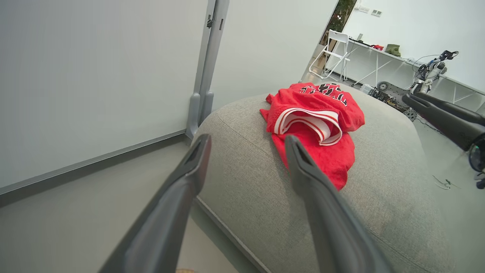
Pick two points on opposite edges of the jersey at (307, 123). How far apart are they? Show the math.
Physical span ≈ 15.8 cm
Endpoints: (270, 107), (353, 144)
Span in pixels = √((353 − 270)² + (144 − 107)²) = 91 px
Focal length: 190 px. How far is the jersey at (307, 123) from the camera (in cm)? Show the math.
Distance from the camera = focal length × physical span ÷ span in pixels = 190 × 15.8 ÷ 91 = 33.0 cm
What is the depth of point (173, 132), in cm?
70.1
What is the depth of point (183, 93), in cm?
63.9
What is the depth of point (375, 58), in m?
3.309
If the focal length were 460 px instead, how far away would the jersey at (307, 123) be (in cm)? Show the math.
Distance from the camera = focal length × physical span ÷ span in pixels = 460 × 15.8 ÷ 91 = 79.9 cm
